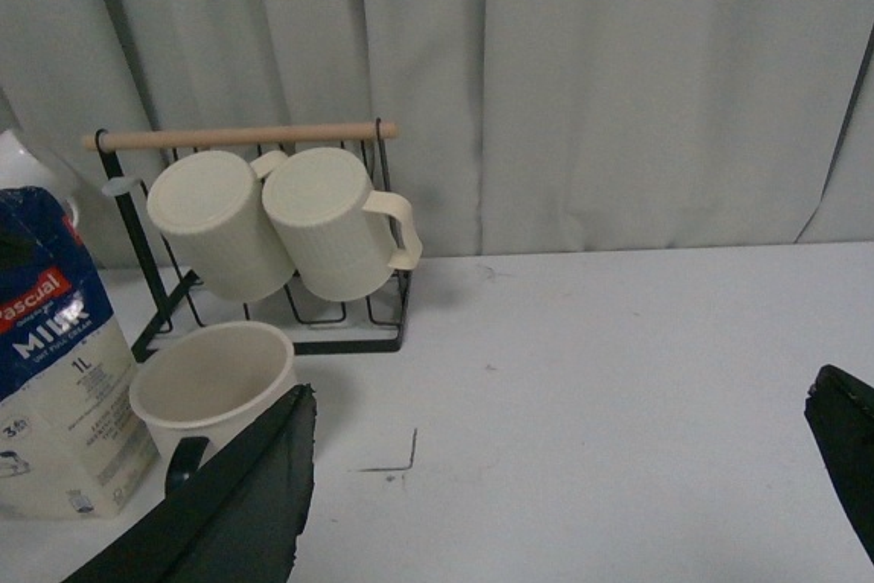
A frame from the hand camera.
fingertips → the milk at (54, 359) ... 34.1 cm
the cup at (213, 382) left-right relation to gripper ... left
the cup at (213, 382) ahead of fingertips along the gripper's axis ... 23.7 cm
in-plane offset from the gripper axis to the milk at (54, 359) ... 24.8 cm left, 14.8 cm down
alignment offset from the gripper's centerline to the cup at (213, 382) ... 19.7 cm left, 21.5 cm down
